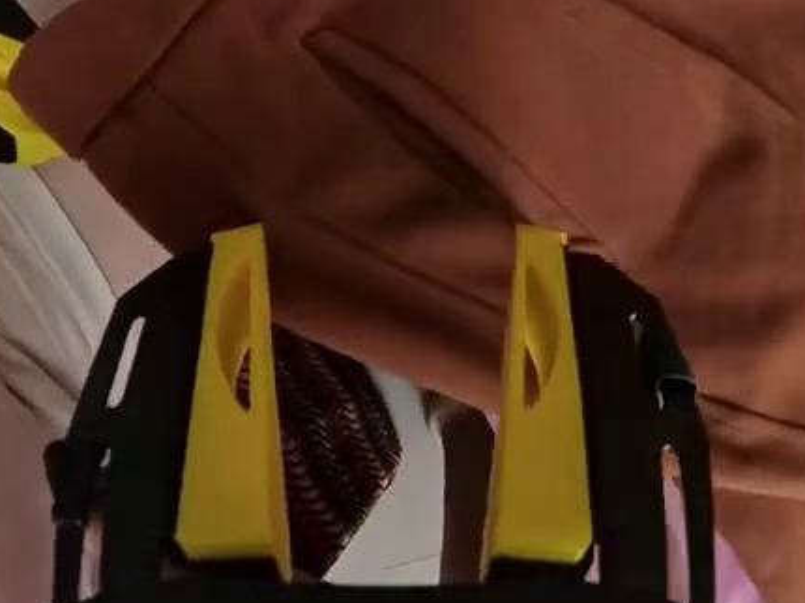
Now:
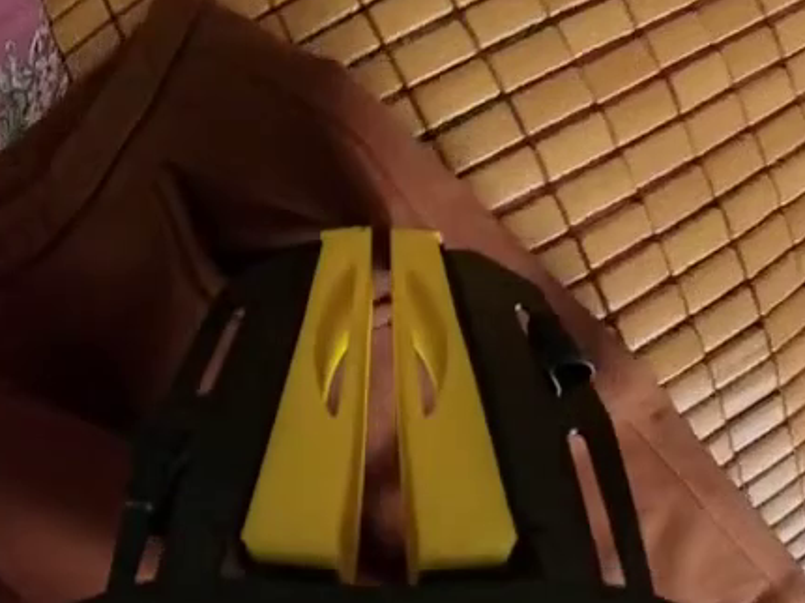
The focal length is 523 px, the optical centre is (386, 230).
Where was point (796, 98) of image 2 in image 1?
out of view
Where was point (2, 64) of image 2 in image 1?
out of view
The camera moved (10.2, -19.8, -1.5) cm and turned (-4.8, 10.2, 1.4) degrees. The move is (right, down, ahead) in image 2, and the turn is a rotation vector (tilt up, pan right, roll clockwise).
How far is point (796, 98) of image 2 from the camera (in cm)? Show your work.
In image 1: out of view, so can't triangulate
Depth by eye ~ 22.4 cm
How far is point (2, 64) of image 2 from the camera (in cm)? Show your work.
In image 1: out of view, so can't triangulate
Depth by eye ~ 26.7 cm
